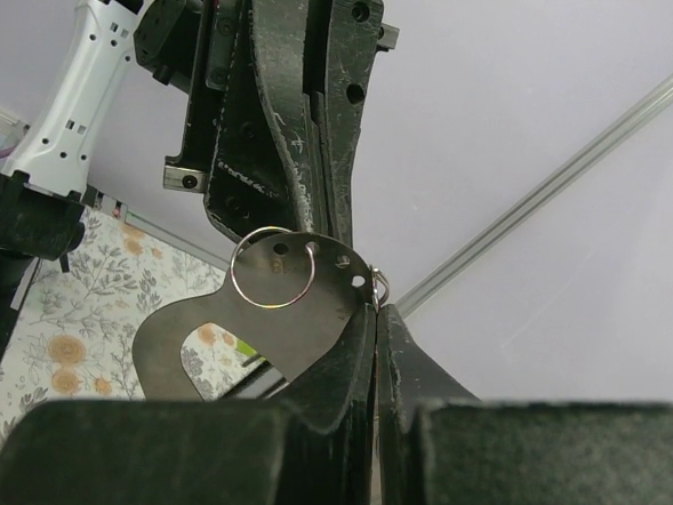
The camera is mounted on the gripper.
* **deeper object, the point at (322, 481) vs the point at (455, 178):** the point at (455, 178)
* **line length the point at (224, 246) to the point at (322, 481):** 36.5 inches
* **the point at (224, 246) camera range:** 37.5 inches
* **closest between the point at (488, 312) and the point at (517, 69):** the point at (517, 69)
